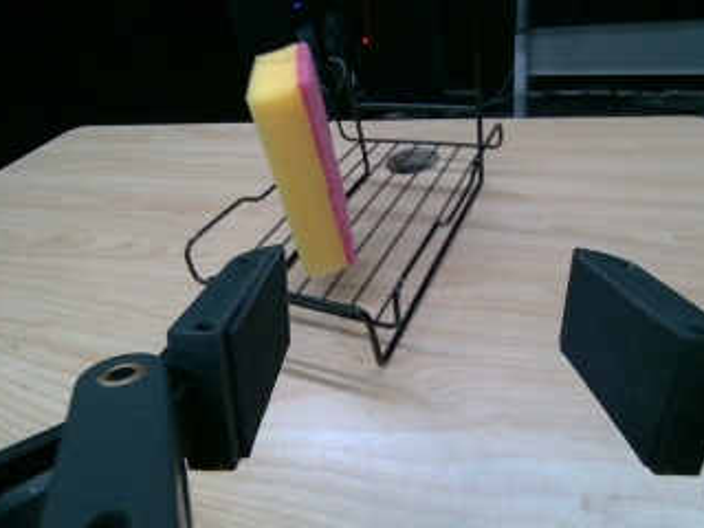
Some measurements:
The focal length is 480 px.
What is the depth value of the rack at (383, 207)? Answer: ~386 mm.
Guess how far the sponge at (300, 155) is from the lens. Answer: ~233 mm.
What's the depth of point (469, 69) in this frame? Answer: ~1752 mm.
